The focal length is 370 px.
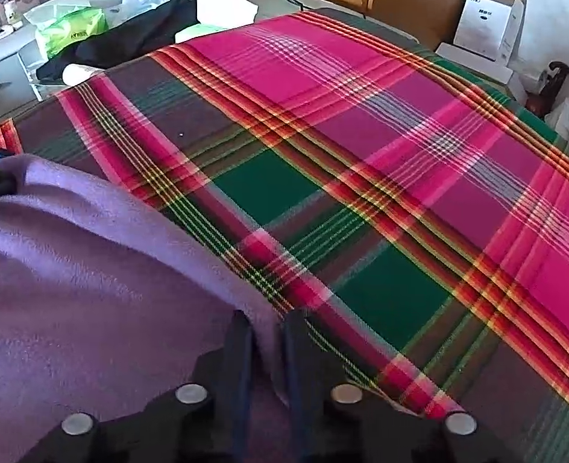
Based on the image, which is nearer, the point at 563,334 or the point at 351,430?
the point at 351,430

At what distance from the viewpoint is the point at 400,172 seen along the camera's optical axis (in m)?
0.183

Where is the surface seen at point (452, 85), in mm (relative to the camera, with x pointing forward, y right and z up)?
(241, 127, 108)

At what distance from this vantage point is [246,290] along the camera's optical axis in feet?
0.411

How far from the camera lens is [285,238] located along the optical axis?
15.5 cm

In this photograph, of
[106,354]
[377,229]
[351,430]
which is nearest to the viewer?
[351,430]

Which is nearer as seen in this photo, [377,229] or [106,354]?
[106,354]

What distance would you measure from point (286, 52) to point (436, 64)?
12.1 cm

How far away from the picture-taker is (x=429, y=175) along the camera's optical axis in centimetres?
18.3

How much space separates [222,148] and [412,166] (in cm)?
10.1

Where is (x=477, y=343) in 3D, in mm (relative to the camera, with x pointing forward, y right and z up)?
(129, 77, -45)

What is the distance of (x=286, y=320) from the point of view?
0.371 ft

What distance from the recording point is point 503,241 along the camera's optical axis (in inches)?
6.31

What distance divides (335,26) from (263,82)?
0.123m

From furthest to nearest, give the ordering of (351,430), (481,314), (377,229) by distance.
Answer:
(377,229) → (481,314) → (351,430)

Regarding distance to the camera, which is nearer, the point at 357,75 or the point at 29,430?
the point at 29,430

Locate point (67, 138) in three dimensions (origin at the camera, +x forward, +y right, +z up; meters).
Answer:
(0.189, -0.129, 0.055)

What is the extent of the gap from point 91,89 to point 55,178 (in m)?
0.104

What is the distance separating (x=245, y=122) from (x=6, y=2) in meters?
1.042

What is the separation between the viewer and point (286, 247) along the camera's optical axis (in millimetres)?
153

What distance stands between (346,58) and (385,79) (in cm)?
3.5

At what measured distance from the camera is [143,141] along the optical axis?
0.189 m

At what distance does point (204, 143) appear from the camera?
18.9cm
